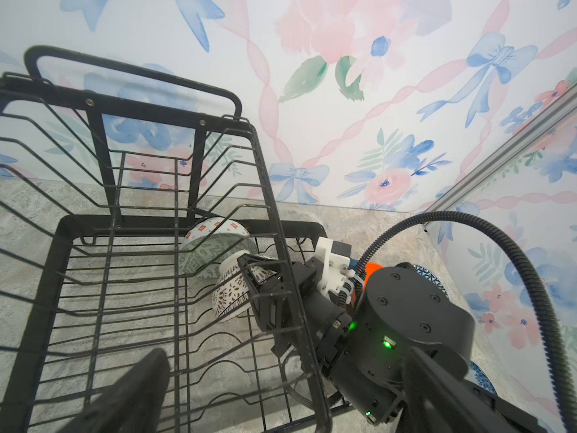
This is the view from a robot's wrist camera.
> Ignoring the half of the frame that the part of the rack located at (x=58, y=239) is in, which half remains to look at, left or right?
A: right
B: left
A: right
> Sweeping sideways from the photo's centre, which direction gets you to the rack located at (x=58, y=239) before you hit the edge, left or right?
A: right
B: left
B: left
